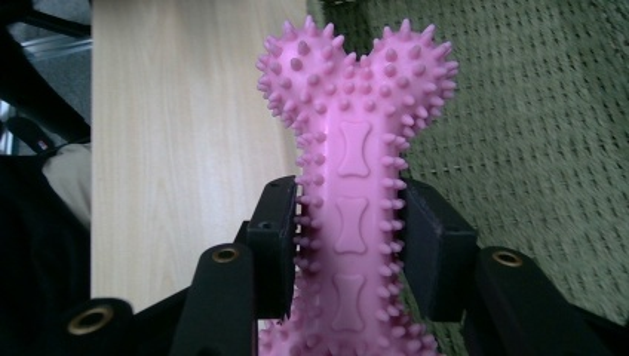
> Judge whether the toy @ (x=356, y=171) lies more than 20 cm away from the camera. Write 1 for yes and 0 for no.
0
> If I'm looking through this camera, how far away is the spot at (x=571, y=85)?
10.9 in
